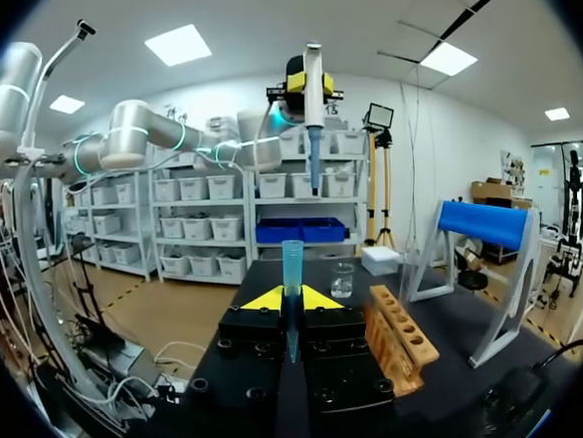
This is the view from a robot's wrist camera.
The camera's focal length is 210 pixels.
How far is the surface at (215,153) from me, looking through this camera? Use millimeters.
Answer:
661mm.
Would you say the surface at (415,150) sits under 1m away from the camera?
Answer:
No.
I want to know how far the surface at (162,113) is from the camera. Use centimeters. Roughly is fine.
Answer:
235cm.
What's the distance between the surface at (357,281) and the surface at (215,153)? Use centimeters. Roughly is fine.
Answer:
64cm.
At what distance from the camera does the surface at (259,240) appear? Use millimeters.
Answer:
1996mm.
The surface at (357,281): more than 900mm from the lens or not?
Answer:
No.
